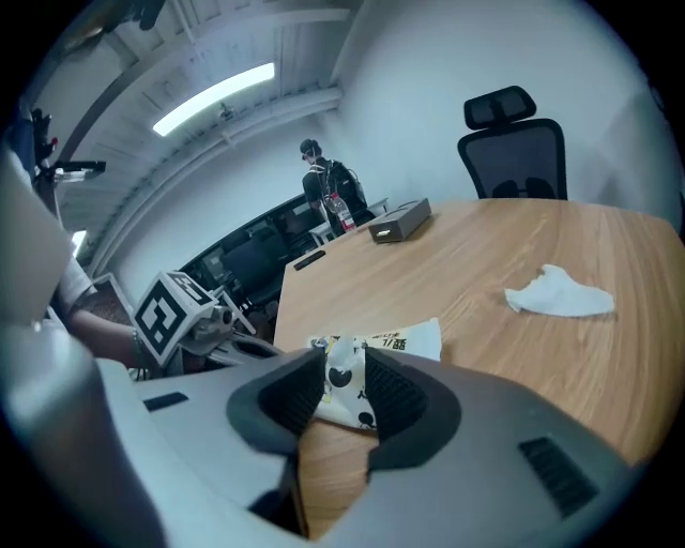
- Point to any pack, then give the depth in centimetres. It may not be in the frame, in which case answer "not visible".
- (405, 340), 14.5 cm
- How far from the spot at pixel (335, 156) is the spot at pixel (239, 262)? (Unit: centimetres)
- About 232.9 cm
- Which is nearer to us in this shot, the spot at pixel (221, 320) or the spot at pixel (259, 368)?
- The spot at pixel (259, 368)
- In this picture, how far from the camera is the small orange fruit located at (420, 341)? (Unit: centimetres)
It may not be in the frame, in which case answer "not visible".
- not visible
